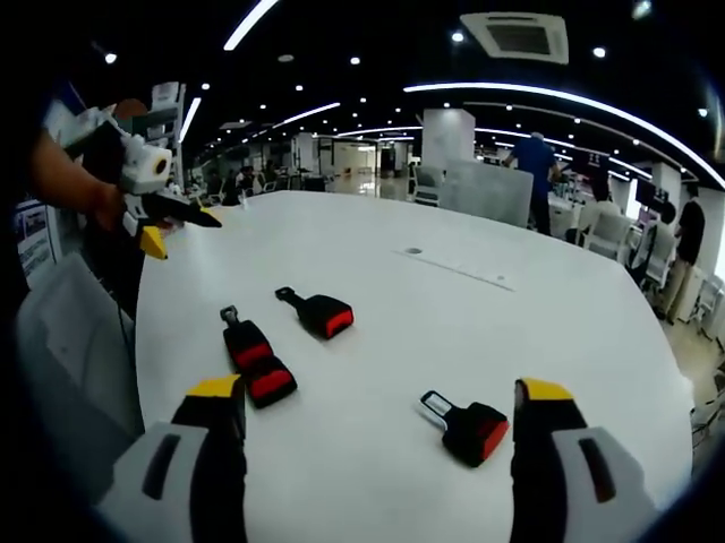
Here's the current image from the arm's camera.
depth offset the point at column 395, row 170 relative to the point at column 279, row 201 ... 464 cm
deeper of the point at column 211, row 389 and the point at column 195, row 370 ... the point at column 195, row 370
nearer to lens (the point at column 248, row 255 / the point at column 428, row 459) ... the point at column 428, row 459
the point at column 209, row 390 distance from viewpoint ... 8 cm
